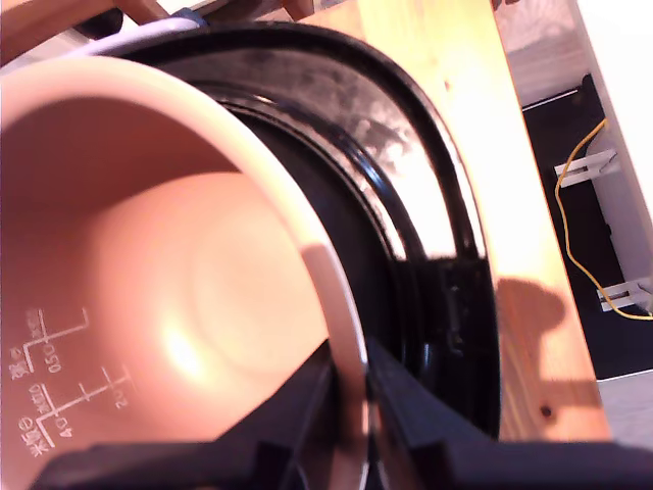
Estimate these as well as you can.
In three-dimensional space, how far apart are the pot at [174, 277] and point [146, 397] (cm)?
4.9 cm
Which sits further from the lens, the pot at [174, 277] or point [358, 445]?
The pot at [174, 277]
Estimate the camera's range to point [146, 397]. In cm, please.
18.4 cm
